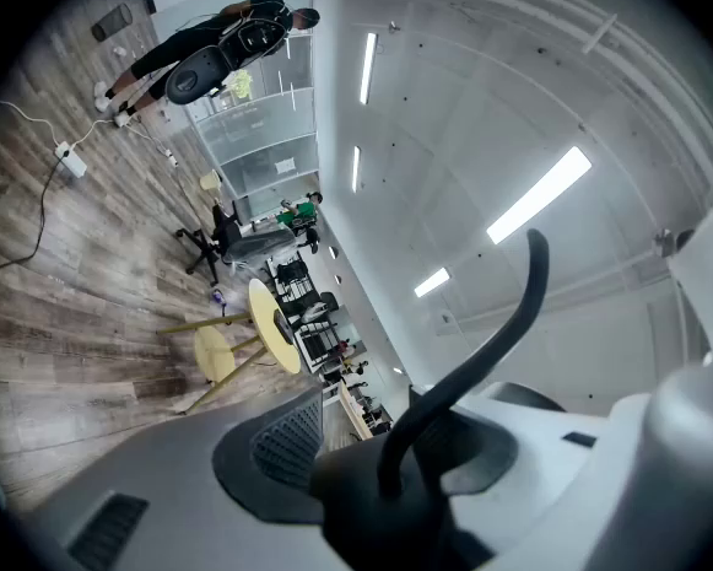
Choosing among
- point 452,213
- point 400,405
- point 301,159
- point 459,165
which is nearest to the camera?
point 459,165

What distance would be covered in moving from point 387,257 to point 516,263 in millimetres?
3826

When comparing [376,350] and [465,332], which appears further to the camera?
[376,350]

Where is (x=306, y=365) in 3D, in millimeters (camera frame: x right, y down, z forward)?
(-1274, 1990, 4332)

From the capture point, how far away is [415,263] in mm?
5313

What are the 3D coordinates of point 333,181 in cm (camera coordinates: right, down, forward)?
(-82.8, -364.5, 602.3)

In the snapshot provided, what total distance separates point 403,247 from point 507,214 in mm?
4050

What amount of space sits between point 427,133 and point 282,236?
3.456 metres

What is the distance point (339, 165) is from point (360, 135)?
1.170 metres

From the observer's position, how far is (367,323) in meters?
7.036

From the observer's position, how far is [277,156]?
4276 millimetres

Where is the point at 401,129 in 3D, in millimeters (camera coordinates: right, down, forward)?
(968, -3495, 3403)

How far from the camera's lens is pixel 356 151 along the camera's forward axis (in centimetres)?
380.2

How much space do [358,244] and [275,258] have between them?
4.206 m

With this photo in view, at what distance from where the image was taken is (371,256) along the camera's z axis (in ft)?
18.913

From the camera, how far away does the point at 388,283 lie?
550.5cm

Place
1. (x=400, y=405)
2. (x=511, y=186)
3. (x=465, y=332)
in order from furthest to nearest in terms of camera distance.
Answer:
1. (x=400, y=405)
2. (x=465, y=332)
3. (x=511, y=186)

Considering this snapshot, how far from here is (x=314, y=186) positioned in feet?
19.963

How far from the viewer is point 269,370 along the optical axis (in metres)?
2.330

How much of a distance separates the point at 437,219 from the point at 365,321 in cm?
458.5

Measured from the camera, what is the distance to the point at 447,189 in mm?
3188

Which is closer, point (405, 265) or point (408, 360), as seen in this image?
point (408, 360)

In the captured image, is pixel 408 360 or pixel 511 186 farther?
pixel 408 360
